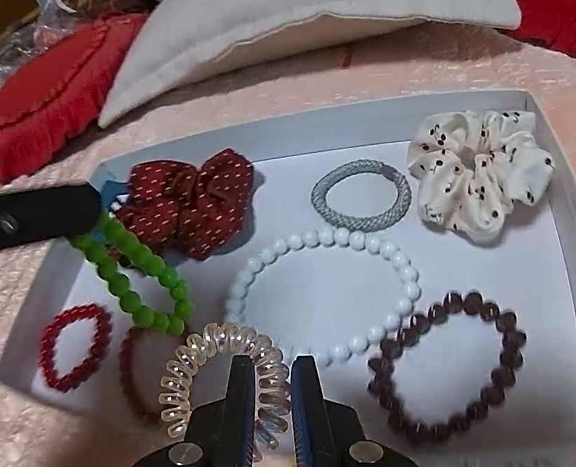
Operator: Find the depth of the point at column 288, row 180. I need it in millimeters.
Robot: 286 mm
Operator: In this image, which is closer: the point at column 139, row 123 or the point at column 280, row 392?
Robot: the point at column 280, row 392
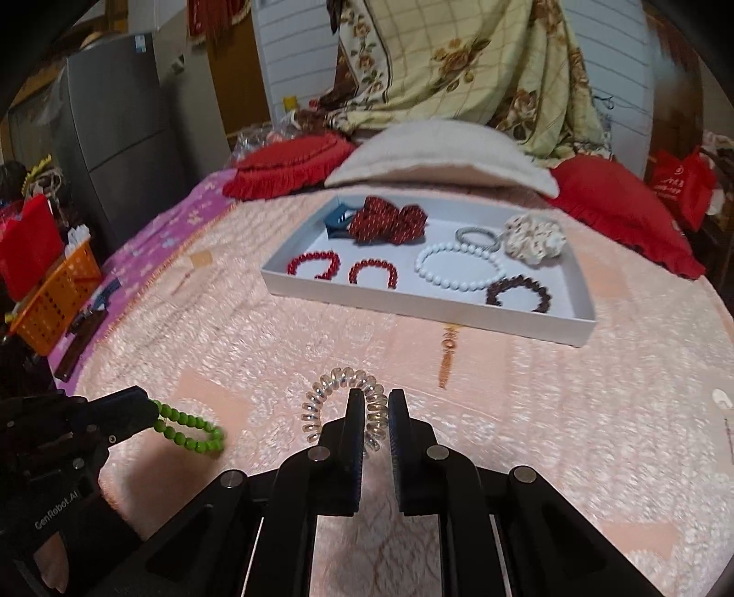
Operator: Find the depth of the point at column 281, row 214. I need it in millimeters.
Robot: 453 mm
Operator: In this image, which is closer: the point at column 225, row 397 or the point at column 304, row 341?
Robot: the point at column 225, row 397
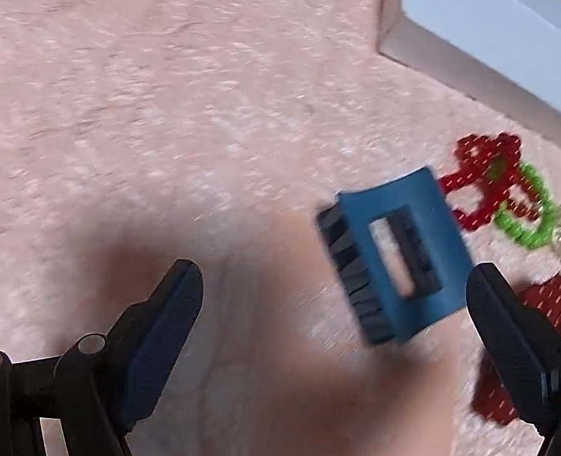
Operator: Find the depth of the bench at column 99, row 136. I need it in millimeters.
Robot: 151 mm
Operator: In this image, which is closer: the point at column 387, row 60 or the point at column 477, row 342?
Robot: the point at column 477, row 342
